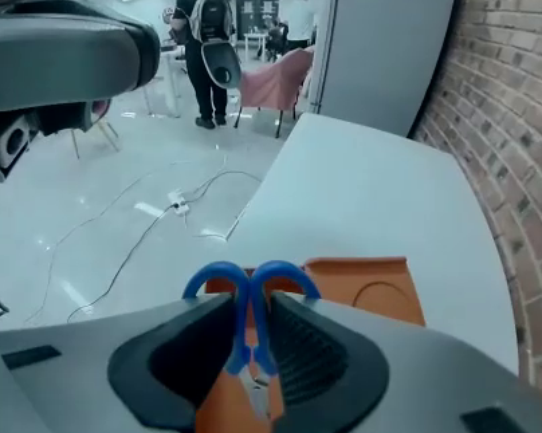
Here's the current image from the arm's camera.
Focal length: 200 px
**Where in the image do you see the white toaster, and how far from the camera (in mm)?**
no white toaster in view

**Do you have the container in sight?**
yes

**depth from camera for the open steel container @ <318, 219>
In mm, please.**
not visible

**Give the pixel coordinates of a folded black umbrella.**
not in this picture

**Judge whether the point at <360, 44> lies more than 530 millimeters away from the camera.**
yes

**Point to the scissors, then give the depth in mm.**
<251, 286>, 110 millimeters

